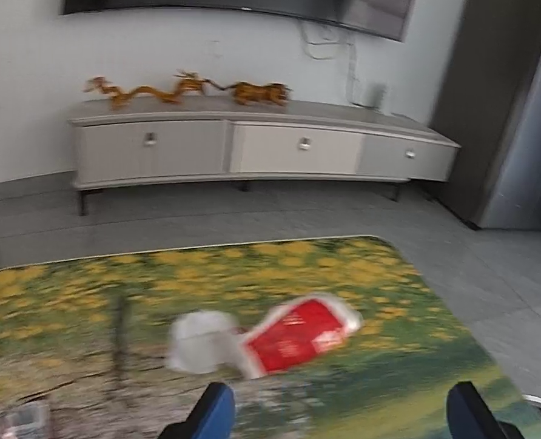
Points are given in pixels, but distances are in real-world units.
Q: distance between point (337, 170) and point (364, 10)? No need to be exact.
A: 0.8 meters
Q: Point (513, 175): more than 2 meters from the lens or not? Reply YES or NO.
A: NO
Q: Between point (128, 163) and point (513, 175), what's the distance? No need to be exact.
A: 1.8 meters
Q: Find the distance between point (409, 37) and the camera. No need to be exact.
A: 1.7 meters
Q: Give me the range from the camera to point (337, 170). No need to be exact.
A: 1.7 meters
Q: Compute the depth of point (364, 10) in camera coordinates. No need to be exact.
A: 1.5 meters
